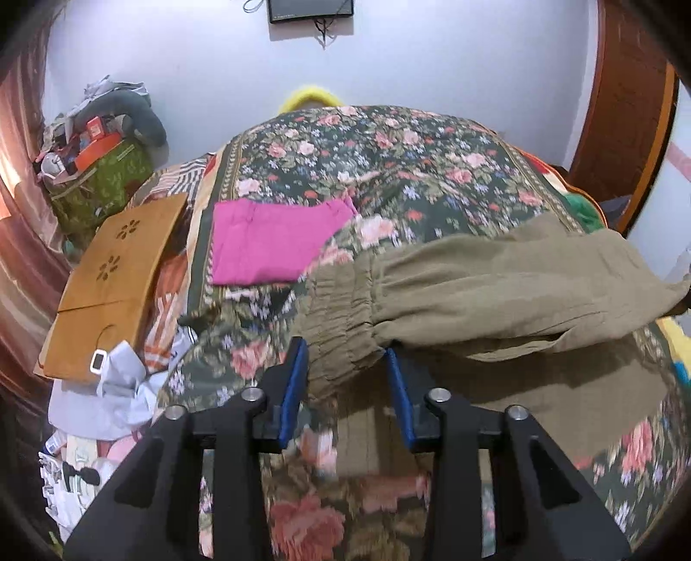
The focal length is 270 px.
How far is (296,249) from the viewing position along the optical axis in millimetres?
399

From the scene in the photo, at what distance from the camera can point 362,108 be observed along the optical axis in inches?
25.74

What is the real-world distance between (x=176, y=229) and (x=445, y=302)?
60.8 cm

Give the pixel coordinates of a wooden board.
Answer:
(117, 276)

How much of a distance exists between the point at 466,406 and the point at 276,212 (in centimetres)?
43.8

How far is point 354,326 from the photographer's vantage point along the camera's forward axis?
11.7 centimetres

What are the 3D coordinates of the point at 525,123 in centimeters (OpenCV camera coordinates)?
(131.3, -113.2, 136.9)

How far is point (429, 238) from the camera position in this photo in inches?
12.43

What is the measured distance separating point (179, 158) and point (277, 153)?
3.859ft

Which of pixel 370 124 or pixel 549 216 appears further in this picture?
pixel 370 124

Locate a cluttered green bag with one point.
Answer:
(95, 181)

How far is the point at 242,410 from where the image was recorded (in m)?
0.07

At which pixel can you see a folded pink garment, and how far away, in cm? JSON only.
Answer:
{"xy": [272, 242], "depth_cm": 39.8}

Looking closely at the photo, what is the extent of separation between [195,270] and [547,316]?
424 mm

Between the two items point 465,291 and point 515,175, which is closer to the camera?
point 465,291

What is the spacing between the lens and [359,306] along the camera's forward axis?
0.13 meters

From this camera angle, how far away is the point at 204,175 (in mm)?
590

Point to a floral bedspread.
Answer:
(389, 164)

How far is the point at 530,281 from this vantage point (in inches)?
5.15

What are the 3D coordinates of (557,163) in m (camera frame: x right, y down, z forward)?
(1.881, -1.024, 1.645)
